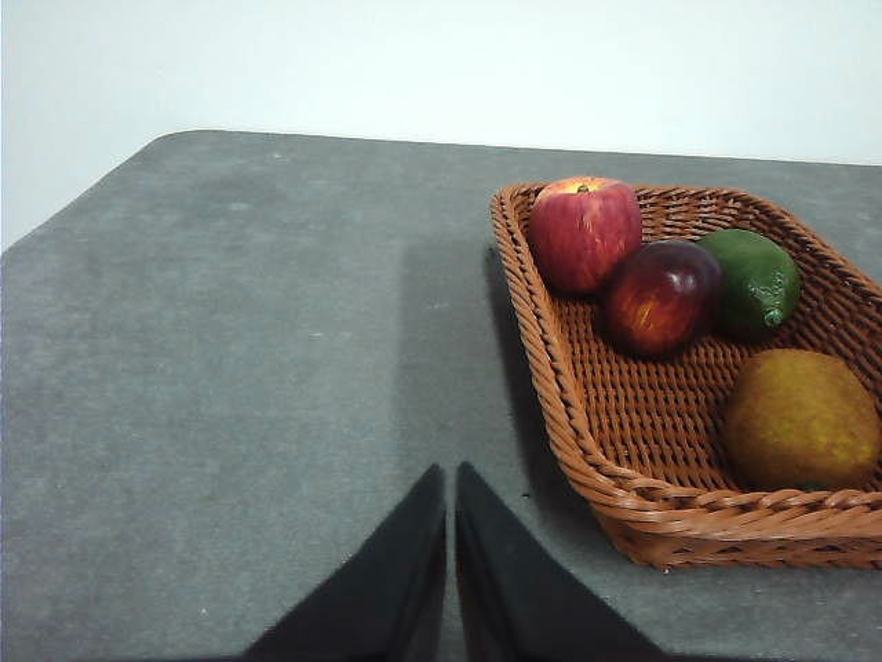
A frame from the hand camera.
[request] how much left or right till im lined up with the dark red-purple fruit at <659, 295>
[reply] right by 0.11 metres
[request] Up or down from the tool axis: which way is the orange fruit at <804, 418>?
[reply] down
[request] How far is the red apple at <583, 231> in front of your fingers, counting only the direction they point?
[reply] approx. 0.26 metres
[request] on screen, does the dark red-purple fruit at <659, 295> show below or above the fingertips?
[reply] above
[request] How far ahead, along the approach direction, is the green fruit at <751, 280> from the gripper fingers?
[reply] approx. 0.23 metres
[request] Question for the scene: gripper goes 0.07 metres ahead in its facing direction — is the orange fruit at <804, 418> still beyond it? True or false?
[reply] true
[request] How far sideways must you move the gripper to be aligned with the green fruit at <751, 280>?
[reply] right by 0.16 metres
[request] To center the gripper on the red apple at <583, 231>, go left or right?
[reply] right
